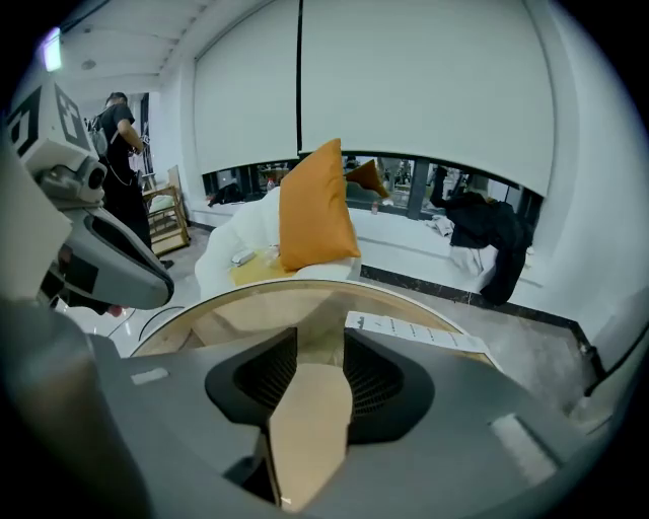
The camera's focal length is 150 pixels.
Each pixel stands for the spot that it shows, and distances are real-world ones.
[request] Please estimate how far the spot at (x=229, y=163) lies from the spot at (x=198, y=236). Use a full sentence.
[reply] distance from the spot at (x=229, y=163) to the spot at (x=198, y=236) is roughly 102.3 centimetres
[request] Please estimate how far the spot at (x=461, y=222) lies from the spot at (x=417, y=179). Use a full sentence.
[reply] distance from the spot at (x=461, y=222) to the spot at (x=417, y=179) is roughly 36.6 centimetres
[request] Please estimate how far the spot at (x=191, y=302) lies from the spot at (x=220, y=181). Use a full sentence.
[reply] distance from the spot at (x=191, y=302) to the spot at (x=220, y=181) is roughly 199.4 centimetres
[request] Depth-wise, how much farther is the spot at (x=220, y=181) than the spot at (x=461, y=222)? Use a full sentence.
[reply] The depth offset of the spot at (x=220, y=181) relative to the spot at (x=461, y=222) is 134.9 centimetres.
